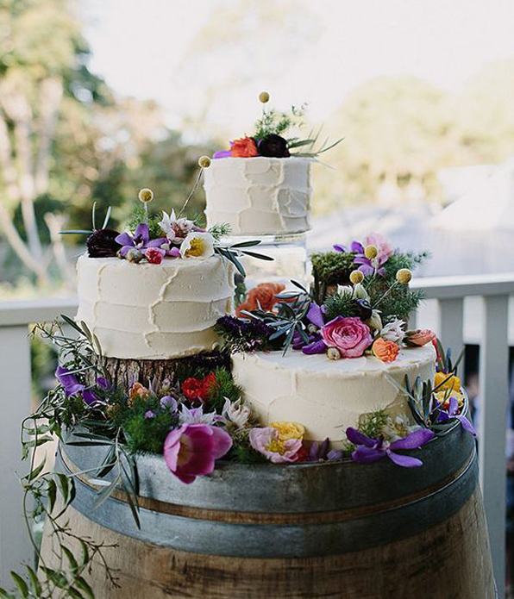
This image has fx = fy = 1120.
Question: What is the depth value of the purple orchid flower near column 388, row 448 (meters)?
Answer: Seen from the camera, the purple orchid flower near column 388, row 448 lies at a depth of 1.39 metres.

Question: For this image, determine the depth of the pink rose near column 347, row 336. Give it in meters.
Answer: The depth at the pink rose near column 347, row 336 is 1.48 metres.

Question: Which is at a greater distance from the camera, the cake topped with flowers near column 158, row 283 or pixel column 344, row 259?
Answer: Of the cake topped with flowers near column 158, row 283 and pixel column 344, row 259, the one farther from the camera is pixel column 344, row 259.

Question: Tell me the distance from the viewpoint to pixel column 151, row 453. Give it in meters.
Answer: Pixel column 151, row 453 has a depth from the camera of 1.39 metres.

Question: What is the Euclidean distance between the pink rose near column 347, row 336 and the cake topped with flowers near column 158, row 283 (meters)?
Answer: In the real scene, the pink rose near column 347, row 336 and the cake topped with flowers near column 158, row 283 are separated by 0.26 metres, point to point.

